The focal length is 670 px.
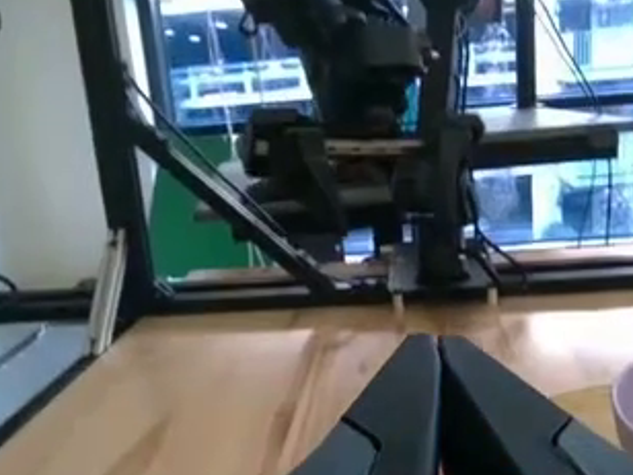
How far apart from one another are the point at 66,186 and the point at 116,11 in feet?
8.488

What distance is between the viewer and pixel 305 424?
500 mm

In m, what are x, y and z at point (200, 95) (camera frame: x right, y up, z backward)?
(-0.553, 0.689, -3.332)

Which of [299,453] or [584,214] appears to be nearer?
[299,453]

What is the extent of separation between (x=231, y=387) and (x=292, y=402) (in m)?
0.065

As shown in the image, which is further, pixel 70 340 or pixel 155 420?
pixel 70 340

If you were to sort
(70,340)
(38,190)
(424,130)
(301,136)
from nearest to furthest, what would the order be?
(301,136)
(424,130)
(70,340)
(38,190)

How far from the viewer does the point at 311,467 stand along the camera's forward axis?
2.54 inches

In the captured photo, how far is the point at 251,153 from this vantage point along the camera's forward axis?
471 mm

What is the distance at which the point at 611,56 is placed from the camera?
3.268 metres

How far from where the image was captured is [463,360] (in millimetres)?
92

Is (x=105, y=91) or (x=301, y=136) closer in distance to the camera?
(x=301, y=136)

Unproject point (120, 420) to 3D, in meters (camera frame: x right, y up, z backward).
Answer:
(-0.151, -0.143, -0.536)

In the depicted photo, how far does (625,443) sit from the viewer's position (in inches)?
12.53

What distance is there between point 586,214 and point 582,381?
9.803 ft

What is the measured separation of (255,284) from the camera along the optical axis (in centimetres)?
80.3

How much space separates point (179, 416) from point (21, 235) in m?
2.953

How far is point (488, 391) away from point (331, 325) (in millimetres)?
608

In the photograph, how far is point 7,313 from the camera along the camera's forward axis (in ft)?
2.640

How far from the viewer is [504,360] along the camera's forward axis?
1.868 feet

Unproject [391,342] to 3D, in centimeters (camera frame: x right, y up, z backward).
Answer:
(7.3, -10.0, -63.4)

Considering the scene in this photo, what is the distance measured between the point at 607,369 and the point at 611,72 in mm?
3164

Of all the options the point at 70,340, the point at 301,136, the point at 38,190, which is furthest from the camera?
the point at 38,190
